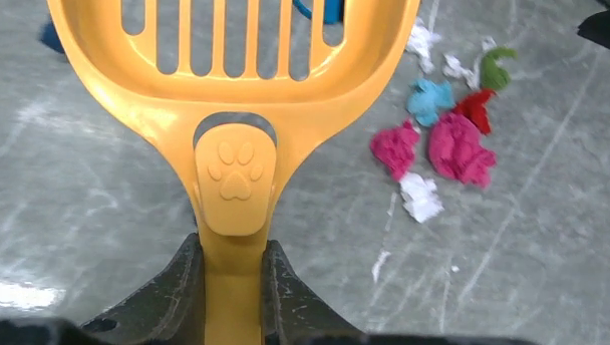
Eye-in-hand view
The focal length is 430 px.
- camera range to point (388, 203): 42 centimeters.
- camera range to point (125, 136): 34 centimeters.
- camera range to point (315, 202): 39 centimeters.
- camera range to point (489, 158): 42 centimeters.
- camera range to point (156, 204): 34 centimeters.
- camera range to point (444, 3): 45 centimeters.
